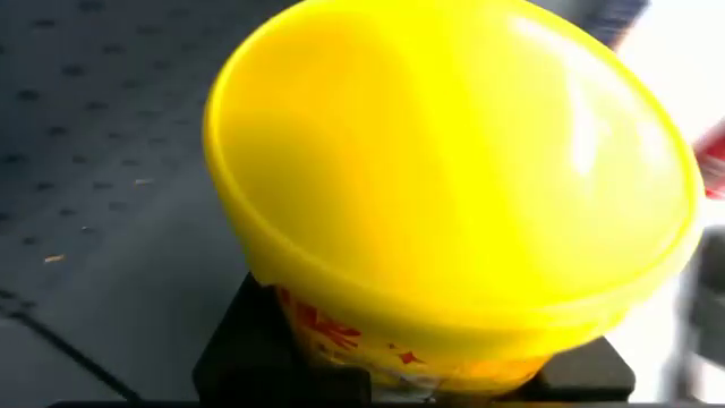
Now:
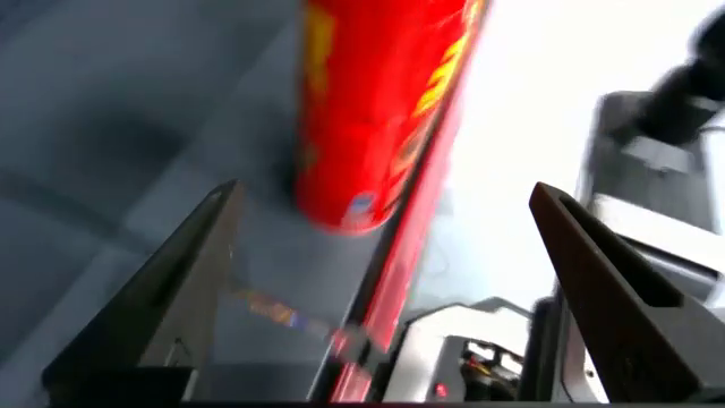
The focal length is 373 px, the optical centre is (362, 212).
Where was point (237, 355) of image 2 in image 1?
out of view
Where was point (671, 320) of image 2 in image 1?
on the gripper
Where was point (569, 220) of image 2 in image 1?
on the gripper
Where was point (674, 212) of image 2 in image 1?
out of view
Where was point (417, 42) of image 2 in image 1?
moved
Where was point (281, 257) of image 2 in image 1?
out of view
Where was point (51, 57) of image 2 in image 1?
[155, 237]
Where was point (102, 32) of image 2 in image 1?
[200, 206]
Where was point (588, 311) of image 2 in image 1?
on the gripper
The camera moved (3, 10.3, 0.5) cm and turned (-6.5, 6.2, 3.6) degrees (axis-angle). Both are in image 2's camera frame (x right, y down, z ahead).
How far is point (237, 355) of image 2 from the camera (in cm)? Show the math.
Match in image 1: out of view, so can't triangulate
Depth by eye ≈ 18.0 cm
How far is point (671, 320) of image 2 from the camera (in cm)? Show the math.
Match in image 1: it moves with the camera, so can't triangulate
Depth by eye ≈ 7.6 cm
